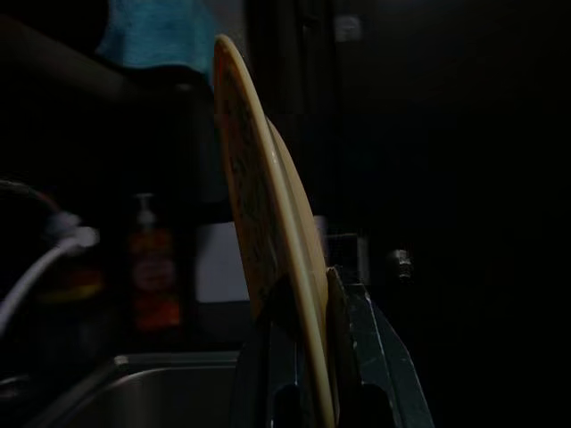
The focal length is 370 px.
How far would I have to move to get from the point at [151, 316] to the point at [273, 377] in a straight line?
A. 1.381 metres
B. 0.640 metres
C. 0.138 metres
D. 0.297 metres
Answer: B
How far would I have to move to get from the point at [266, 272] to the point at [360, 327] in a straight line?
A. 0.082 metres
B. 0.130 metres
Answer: A
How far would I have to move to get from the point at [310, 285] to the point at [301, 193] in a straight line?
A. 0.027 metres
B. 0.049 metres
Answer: B
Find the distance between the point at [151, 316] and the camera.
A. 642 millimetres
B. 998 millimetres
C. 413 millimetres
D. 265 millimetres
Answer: A
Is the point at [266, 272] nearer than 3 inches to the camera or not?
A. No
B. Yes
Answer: A
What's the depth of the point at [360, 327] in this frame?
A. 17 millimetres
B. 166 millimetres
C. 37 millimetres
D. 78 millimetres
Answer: D
